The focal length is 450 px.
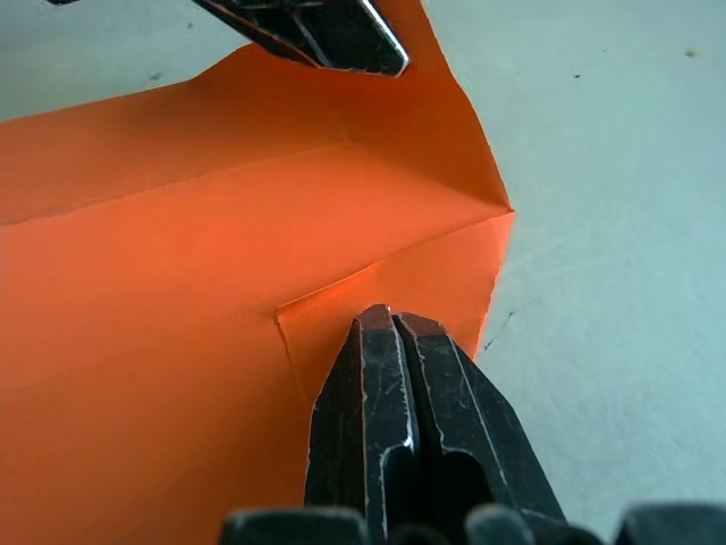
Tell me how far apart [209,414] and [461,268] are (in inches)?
2.73

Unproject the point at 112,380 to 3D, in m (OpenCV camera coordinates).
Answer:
(-0.055, 0.024, 0.096)

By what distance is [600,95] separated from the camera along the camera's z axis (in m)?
0.164

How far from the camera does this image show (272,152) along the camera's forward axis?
0.431 ft

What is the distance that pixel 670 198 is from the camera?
0.142m

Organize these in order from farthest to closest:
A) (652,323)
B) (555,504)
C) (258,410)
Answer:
(652,323)
(258,410)
(555,504)

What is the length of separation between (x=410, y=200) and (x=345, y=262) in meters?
0.028

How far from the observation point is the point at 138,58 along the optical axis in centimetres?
16.8

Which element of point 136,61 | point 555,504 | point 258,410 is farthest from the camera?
point 136,61

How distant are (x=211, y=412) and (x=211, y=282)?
32 millimetres

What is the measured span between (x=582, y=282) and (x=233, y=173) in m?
0.105

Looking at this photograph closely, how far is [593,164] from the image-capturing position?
0.483 feet

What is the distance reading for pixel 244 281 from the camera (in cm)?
10.9

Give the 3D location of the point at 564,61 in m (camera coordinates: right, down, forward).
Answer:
(0.078, -0.081, 0.171)

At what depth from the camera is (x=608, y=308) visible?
0.122m

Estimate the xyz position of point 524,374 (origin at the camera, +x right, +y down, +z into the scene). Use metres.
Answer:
(0.041, 0.027, 0.112)

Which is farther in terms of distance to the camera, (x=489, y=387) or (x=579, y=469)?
(x=579, y=469)

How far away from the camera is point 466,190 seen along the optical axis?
129 mm

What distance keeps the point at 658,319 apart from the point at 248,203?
0.384 ft

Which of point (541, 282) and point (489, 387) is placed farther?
point (541, 282)

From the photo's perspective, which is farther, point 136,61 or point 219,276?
point 136,61

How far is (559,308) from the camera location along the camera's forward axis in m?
0.121

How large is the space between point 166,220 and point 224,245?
18 millimetres
